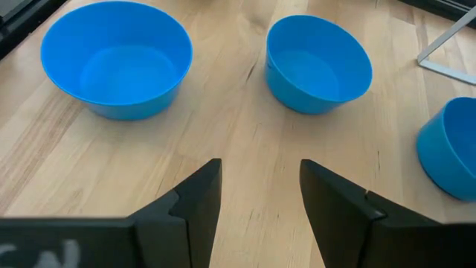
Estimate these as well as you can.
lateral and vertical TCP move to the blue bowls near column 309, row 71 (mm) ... right: 81 and up: 24
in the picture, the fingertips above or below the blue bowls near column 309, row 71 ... below
